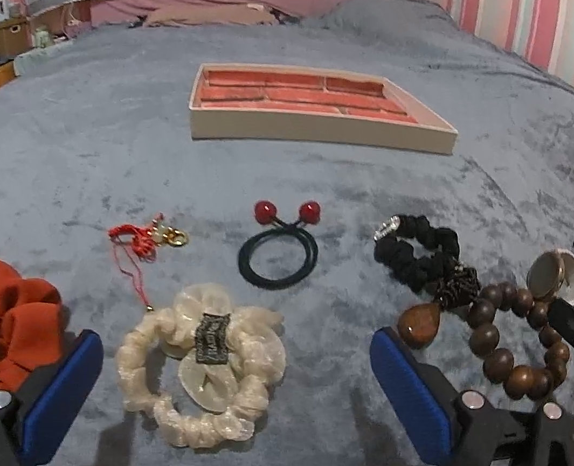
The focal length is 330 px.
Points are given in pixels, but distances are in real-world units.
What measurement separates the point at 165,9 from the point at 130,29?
40.9 cm

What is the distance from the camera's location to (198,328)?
5.82 inches

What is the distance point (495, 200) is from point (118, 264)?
36.9cm

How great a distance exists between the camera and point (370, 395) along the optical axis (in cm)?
14.8

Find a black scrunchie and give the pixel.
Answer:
(417, 251)

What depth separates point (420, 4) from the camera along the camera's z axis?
56.61 inches

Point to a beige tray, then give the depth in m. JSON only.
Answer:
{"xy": [319, 130], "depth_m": 0.350}

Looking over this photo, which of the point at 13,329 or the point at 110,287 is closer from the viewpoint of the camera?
the point at 13,329

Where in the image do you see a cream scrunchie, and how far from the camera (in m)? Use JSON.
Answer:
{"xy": [204, 359], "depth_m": 0.141}

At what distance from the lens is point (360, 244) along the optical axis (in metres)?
0.231

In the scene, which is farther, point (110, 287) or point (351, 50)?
point (351, 50)

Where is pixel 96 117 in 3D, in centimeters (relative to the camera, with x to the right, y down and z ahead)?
(-25.3, -16.0, 37.8)

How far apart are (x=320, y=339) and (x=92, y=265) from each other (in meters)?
0.147

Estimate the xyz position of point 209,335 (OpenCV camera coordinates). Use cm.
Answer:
(-3.5, 4.7, 14.5)

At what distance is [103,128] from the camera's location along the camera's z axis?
1.145 ft

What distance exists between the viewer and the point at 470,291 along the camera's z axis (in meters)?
0.187

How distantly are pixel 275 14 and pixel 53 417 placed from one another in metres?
2.021

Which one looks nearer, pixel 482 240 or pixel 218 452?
pixel 218 452

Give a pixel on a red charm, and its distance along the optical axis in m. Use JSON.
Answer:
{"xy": [147, 238], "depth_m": 0.201}

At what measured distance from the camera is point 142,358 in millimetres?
119

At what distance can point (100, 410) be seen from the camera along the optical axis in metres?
0.121
